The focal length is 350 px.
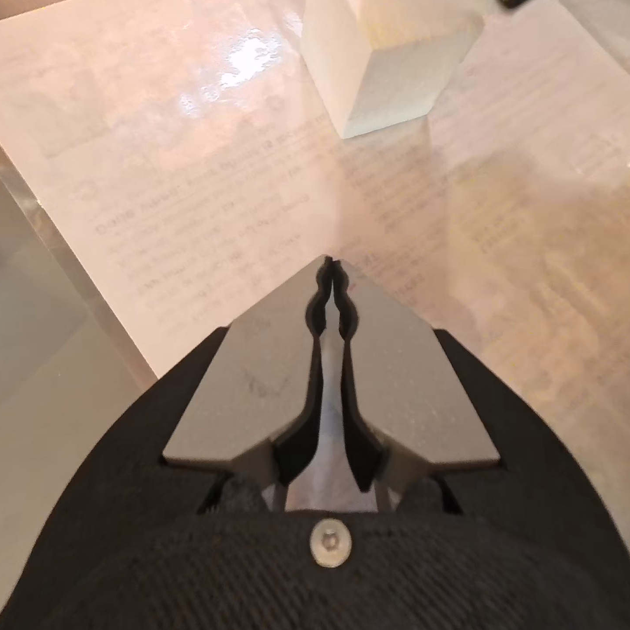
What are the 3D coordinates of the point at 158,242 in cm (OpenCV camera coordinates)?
(-6.2, -3.0, 14.2)

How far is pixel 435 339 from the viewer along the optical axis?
0.09 m

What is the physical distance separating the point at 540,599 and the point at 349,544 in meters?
0.03

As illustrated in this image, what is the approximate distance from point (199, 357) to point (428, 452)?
5.6 centimetres

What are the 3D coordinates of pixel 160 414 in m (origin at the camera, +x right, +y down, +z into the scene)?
(-0.031, 0.020, 0.076)

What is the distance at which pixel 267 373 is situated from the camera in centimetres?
8.4

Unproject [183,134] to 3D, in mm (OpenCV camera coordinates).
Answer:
(-55, -77, 149)

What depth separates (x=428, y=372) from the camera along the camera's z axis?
0.08 meters

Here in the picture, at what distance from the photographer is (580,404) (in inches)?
6.17

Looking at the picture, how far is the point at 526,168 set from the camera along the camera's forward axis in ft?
0.56

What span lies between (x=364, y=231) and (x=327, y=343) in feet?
0.17

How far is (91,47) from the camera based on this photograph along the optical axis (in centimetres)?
14.7

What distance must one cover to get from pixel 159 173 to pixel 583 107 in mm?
224

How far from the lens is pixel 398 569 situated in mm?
49

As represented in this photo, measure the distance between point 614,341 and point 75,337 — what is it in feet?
0.77

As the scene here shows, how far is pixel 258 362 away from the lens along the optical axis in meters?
0.09

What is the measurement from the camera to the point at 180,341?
13.9cm

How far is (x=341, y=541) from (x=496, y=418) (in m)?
0.04
